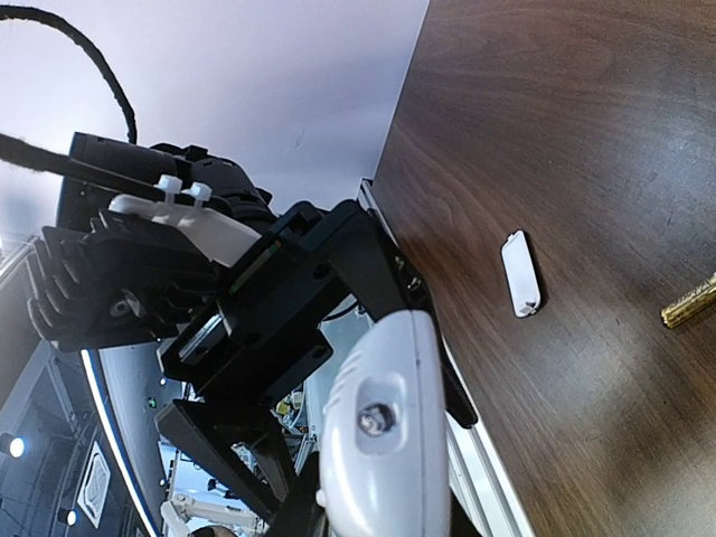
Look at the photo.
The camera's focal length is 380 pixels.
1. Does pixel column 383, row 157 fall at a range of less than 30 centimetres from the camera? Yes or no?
No
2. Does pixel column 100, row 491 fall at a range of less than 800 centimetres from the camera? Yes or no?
Yes
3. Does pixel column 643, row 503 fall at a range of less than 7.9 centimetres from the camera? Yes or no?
No
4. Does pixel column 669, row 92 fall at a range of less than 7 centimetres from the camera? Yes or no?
No
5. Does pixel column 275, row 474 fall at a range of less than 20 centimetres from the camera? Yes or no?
Yes
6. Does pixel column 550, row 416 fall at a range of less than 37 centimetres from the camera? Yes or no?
Yes
